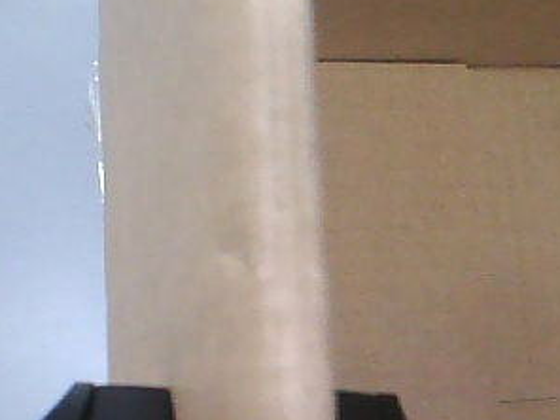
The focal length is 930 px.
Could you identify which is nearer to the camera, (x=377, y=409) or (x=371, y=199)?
(x=377, y=409)

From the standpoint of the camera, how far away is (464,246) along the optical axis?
34.4 centimetres

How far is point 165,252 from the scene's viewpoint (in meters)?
0.125

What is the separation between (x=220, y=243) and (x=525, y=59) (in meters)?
0.290

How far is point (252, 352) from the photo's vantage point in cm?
8.5

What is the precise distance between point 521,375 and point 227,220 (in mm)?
262

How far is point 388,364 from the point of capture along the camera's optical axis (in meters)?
0.323

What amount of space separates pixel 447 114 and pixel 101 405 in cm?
27.6

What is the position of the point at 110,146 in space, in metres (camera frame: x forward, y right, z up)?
(0.217, -0.040, 0.015)

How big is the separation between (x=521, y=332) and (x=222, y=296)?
0.869 feet

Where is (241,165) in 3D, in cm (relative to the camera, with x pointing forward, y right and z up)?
(9.2, -0.4, 0.4)

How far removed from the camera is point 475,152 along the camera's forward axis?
14.07 inches

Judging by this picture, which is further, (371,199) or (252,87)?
(371,199)

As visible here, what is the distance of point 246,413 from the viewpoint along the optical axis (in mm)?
85

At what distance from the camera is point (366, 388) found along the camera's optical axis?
12.55 inches

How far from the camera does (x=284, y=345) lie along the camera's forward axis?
83 millimetres

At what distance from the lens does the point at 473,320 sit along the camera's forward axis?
0.336m

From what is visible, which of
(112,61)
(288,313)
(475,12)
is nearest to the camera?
(288,313)

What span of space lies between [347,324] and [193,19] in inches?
8.98

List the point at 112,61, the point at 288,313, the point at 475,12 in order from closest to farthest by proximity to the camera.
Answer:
the point at 288,313, the point at 112,61, the point at 475,12

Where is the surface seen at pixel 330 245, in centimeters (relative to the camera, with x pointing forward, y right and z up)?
(33.6, 1.8, -1.2)

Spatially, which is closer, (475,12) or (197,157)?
(197,157)
